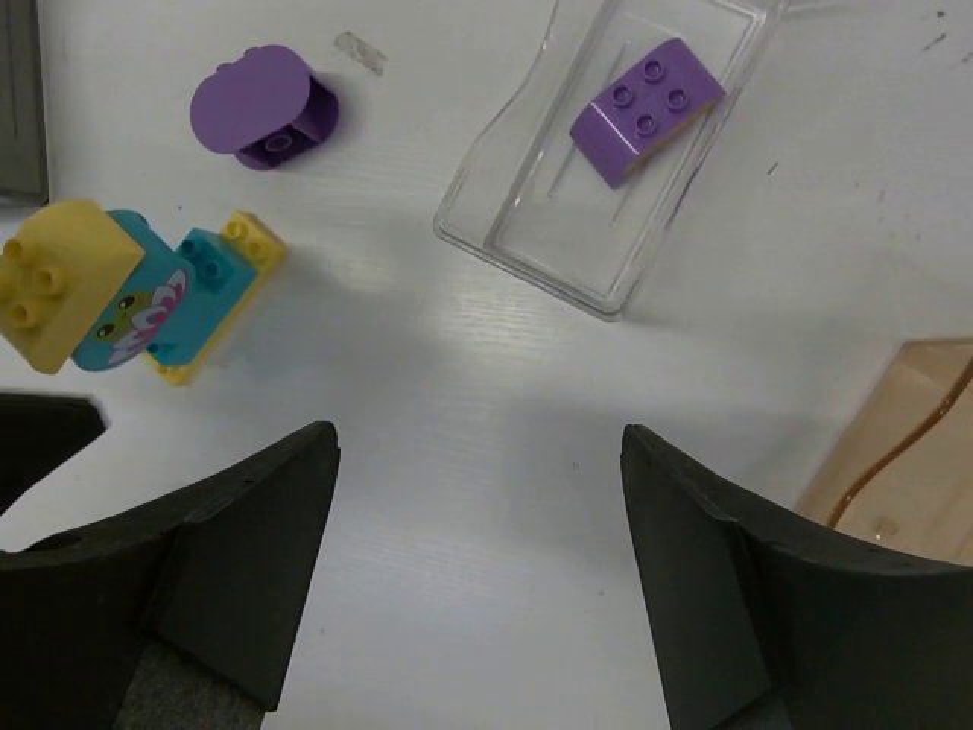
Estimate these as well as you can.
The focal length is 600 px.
Question: need to line the fingers up with the purple lego at (666, 90), which way, left or right? Tell me briefly.
Answer: That's right.

Question: how far is the yellow lego at (69, 259) in front of gripper along the direction its pointing
Round it. Tell me briefly.
Answer: Approximately 8 centimetres.

Question: Which way is the yellow lego at (69, 259) from the fingertips, left or right, and how far? Round it. Tell me briefly.
Answer: 15 centimetres to the left, approximately.

Question: In gripper-forward terms, how far away is the purple lego at (666, 90) from the tips? Round it. Tell me briefly.
Answer: 17 centimetres from the fingertips.

